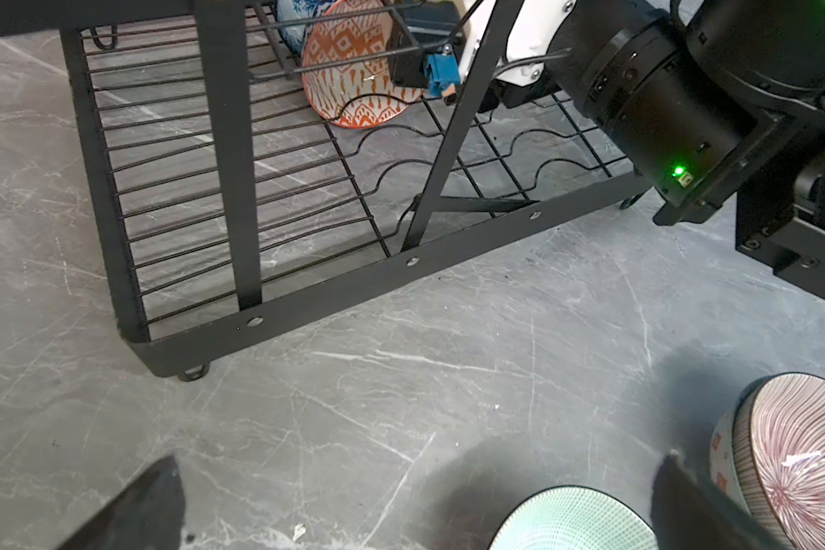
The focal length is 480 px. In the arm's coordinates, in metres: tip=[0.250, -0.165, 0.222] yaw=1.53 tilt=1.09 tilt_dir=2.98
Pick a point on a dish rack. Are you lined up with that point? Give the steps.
Dish rack: at (234, 230)
Spot straight below the gripper: (328, 544)
Gap right in the picture ≈ -0.058 m
Gap up in the picture ≈ 0.094 m
Picture right, in the arm's axes = (cos(yaw), sin(yaw)) = (cos(1.53), sin(1.53)) = (0.041, 0.999)
Picture up, in the arm's axes = (-sin(yaw), cos(yaw)) = (-0.999, 0.041)
Move = gap right × picture right + gap up × picture up = -0.058 × (0.041, 0.999) + 0.094 × (-0.999, 0.041) = (-0.096, -0.054) m
New position = tip + move = (0.250, -0.165) + (-0.096, -0.054) = (0.154, -0.219) m
Length of the move = √((-0.096)² + (-0.054)²) = 0.110 m
Lined up (within 0.02 m)? 0.110 ≥ 0.02, so no
